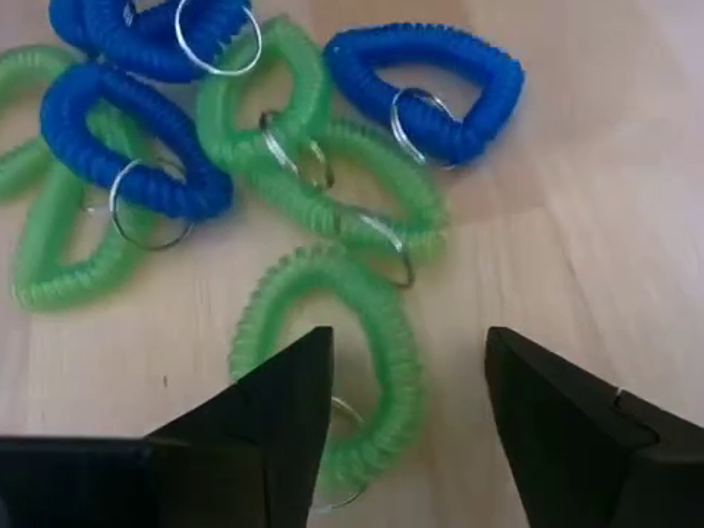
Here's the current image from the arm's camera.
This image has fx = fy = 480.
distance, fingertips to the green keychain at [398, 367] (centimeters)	0.9
